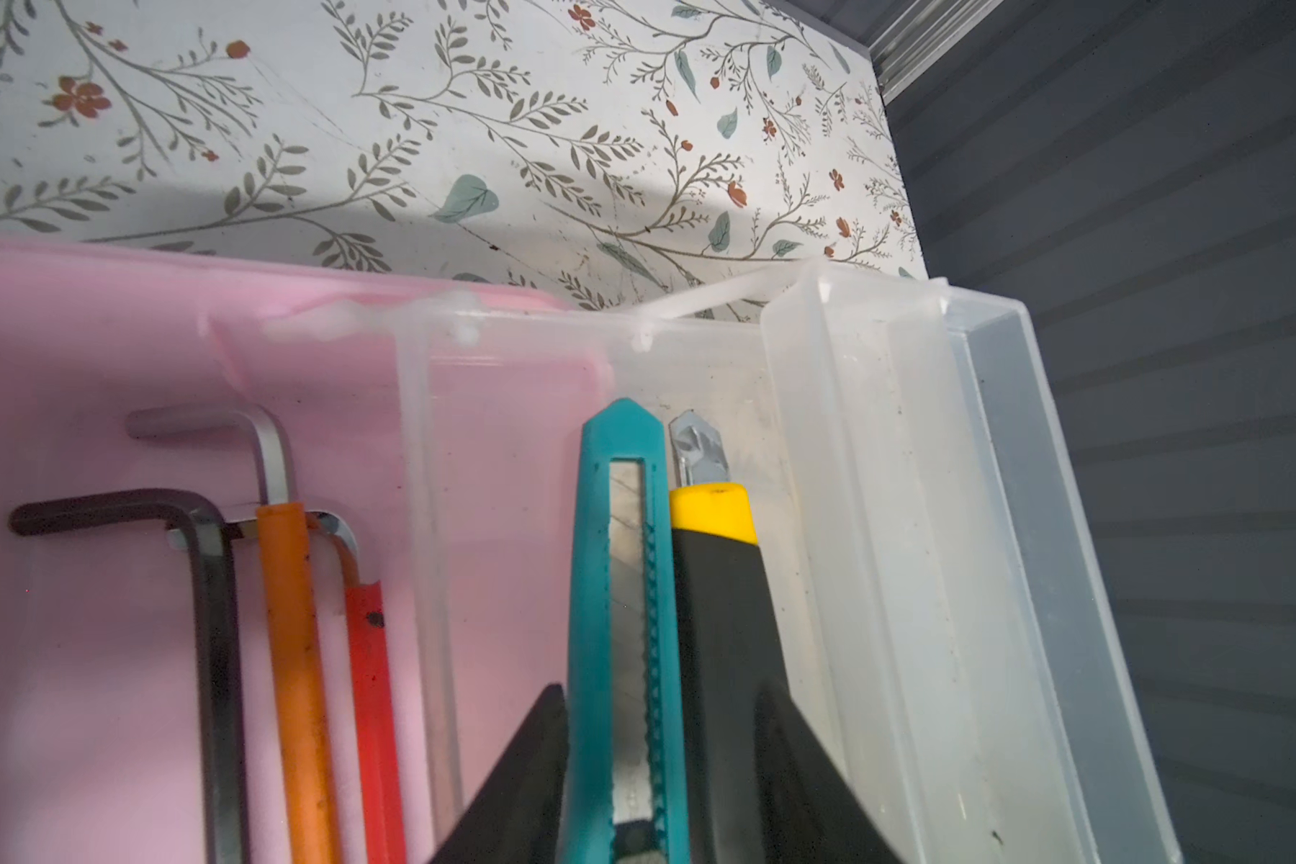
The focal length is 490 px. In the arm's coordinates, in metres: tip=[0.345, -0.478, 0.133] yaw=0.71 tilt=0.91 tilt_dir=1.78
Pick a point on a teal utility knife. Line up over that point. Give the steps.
Teal utility knife: at (604, 829)
Spot straight below the gripper: (598, 692)
Offset right in the image ≈ 0.001 m
Offset up in the image ≈ -0.026 m
Image right, in the arm's axes = (cos(yaw), sin(yaw)) = (cos(0.71), sin(0.71)) = (0.758, 0.652)
Image up, in the arm's axes = (-sin(yaw), cos(yaw)) = (-0.652, 0.758)
Move = offset right × image right + offset up × image up = 0.001 × (0.758, 0.652) + (-0.026) × (-0.652, 0.758) = (0.018, -0.019) m
New position = tip + move = (0.345, -0.478) + (0.018, -0.019) = (0.363, -0.497) m
Distance to move = √(0.018² + (-0.019)²) = 0.026 m
Lined up to begin with (within 0.02 m)? 0.026 ≥ 0.02, so no
